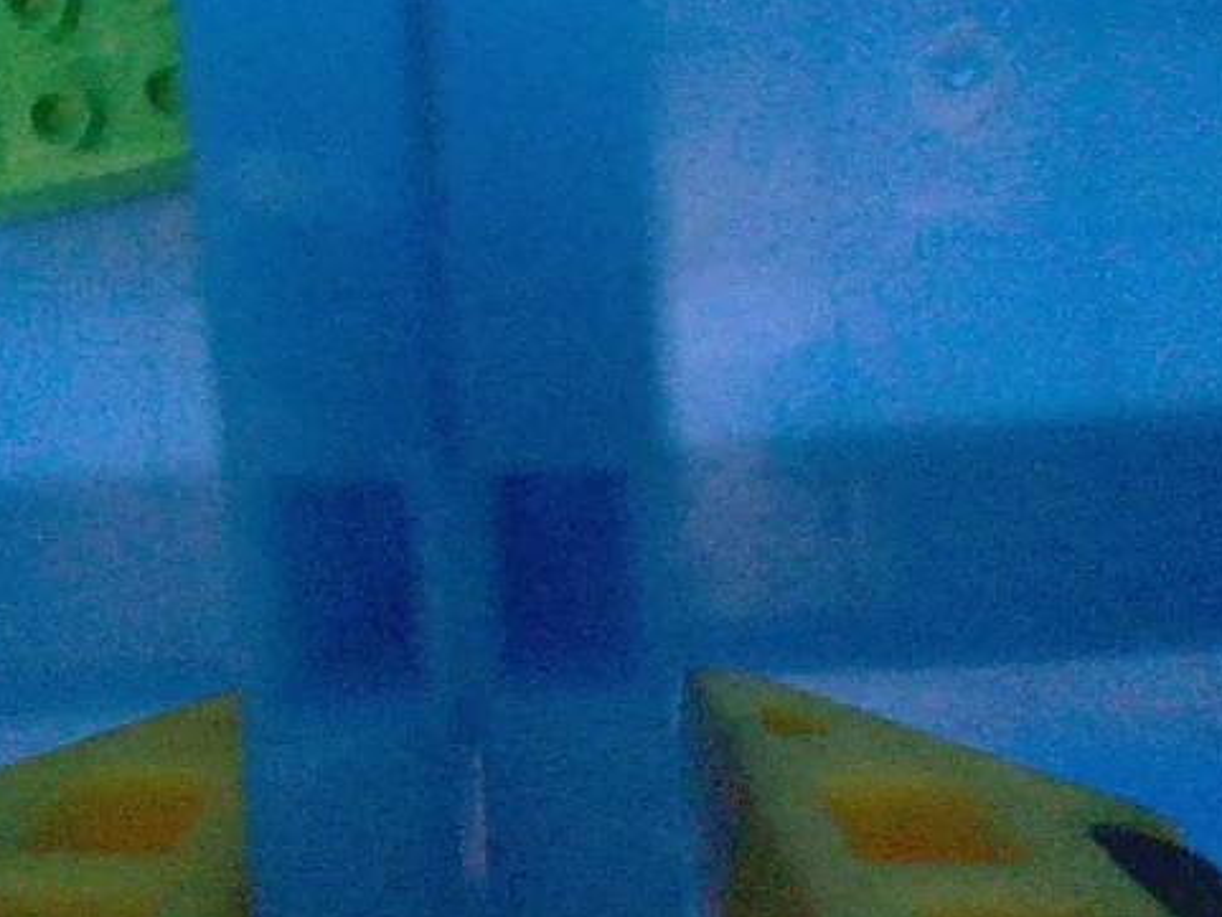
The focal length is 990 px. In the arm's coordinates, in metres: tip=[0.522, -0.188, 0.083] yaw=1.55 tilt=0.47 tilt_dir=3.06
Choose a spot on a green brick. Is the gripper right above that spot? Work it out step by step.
Green brick: pixel (34, 64)
Going straight down, the gripper lands at: (511, 574)
Gap right in the image ≈ -0.067 m
Gap up in the image ≈ 0.076 m
Image right, in the arm's axes = (cos(yaw), sin(yaw)) = (cos(1.55), sin(1.55)) = (0.021, 1.000)
Image up, in the arm's axes = (-sin(yaw), cos(yaw)) = (-1.000, 0.021)
Move = gap right × image right + gap up × image up = -0.067 × (0.021, 1.000) + 0.076 × (-1.000, 0.021) = (-0.077, -0.065) m
Target = tip + move = (0.522, -0.188) + (-0.077, -0.065) = (0.445, -0.253) m
Length of the move = √((-0.077)² + (-0.065)²) = 0.101 m
Lined up (within 0.02 m)? 0.101 ≥ 0.02, so no
